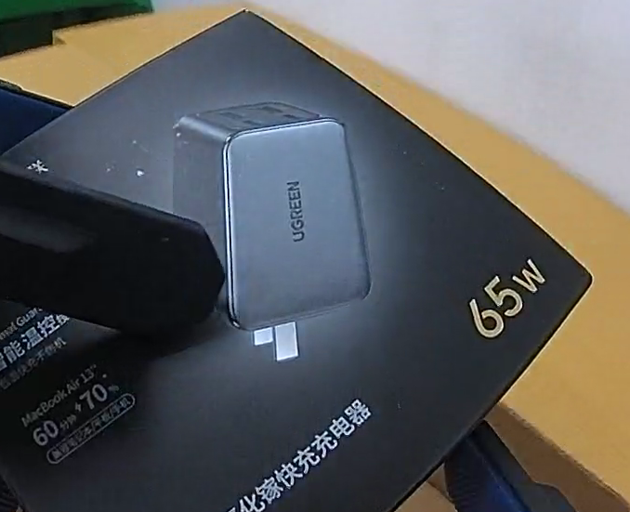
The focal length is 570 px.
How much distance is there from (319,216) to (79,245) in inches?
1.80

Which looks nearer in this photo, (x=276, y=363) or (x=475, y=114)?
(x=276, y=363)

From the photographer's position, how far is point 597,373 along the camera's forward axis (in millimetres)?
447

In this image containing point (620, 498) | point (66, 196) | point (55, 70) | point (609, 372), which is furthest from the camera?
point (55, 70)

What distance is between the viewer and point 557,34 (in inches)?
26.22

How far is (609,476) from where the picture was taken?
0.367 metres

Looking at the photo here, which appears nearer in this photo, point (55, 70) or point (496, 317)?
point (496, 317)

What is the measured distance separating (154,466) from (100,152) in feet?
0.212

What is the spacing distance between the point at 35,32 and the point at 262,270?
1269 millimetres

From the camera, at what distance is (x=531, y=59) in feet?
2.312

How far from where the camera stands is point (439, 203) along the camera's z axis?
116 mm

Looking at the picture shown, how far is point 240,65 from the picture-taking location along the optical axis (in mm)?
129

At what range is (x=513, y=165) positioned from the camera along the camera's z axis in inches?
27.31

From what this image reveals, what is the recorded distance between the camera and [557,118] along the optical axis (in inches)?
28.16

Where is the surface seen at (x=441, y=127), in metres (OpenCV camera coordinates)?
(0.169, -0.167, 0.729)

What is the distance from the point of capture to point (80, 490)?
79 millimetres

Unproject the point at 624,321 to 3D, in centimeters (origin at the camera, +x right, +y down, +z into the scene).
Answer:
(31.3, 6.2, 51.2)

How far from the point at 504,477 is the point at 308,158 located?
0.070 metres

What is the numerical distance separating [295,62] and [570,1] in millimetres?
668

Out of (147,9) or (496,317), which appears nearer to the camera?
(496,317)

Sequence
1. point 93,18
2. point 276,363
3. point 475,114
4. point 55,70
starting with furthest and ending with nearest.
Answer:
point 93,18, point 475,114, point 55,70, point 276,363

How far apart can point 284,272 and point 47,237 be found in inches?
1.67

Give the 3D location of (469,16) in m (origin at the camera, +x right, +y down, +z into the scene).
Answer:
(0.226, -0.333, 0.738)
